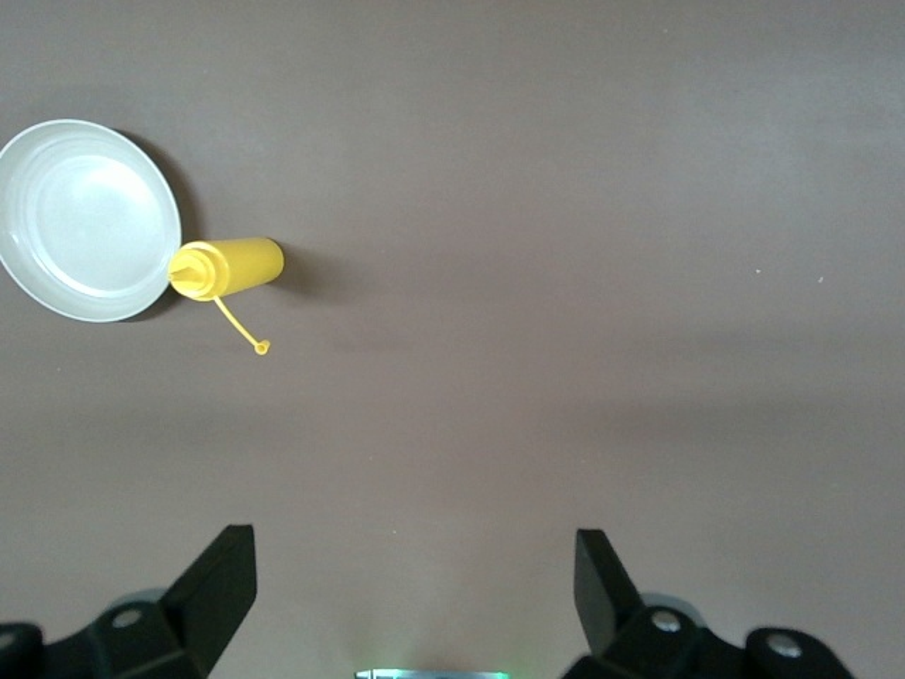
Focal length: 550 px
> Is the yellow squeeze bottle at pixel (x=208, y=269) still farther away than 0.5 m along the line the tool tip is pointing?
No.
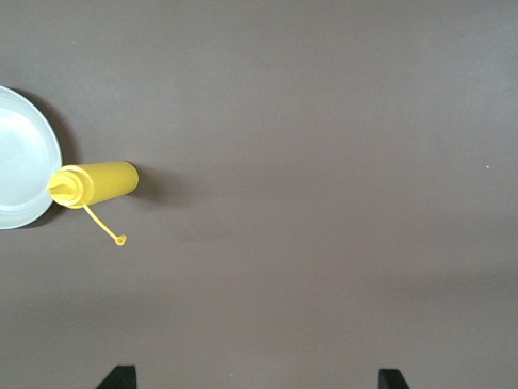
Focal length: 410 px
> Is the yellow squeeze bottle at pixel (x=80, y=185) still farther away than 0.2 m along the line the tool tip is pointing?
Yes.
